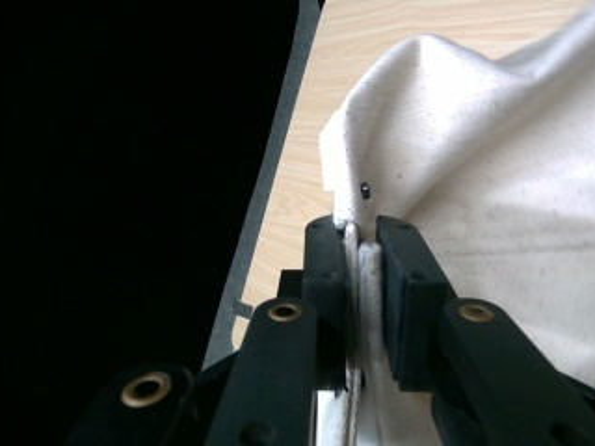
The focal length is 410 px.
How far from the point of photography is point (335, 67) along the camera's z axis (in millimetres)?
588

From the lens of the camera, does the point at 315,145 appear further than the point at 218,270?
No

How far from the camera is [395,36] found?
1.706 feet

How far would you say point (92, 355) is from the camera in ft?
3.363

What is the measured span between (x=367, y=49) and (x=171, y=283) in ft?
2.684

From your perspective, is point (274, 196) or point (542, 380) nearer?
point (542, 380)

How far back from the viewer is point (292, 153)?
62.6cm

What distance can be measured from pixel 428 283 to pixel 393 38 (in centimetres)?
52.5

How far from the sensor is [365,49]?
21.77 inches

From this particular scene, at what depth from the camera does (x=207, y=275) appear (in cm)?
117.9

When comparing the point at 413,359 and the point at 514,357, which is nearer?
the point at 514,357

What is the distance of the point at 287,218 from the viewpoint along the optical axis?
61.2cm

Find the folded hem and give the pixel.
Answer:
(357, 279)

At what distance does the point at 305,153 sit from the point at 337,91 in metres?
0.099

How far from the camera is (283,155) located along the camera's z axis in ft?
2.097

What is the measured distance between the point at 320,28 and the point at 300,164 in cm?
21.7

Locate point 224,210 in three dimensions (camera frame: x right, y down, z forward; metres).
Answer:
(-0.207, -0.034, 1.164)

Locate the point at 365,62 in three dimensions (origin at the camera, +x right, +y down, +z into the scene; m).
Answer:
(0.094, -0.221, 0.549)
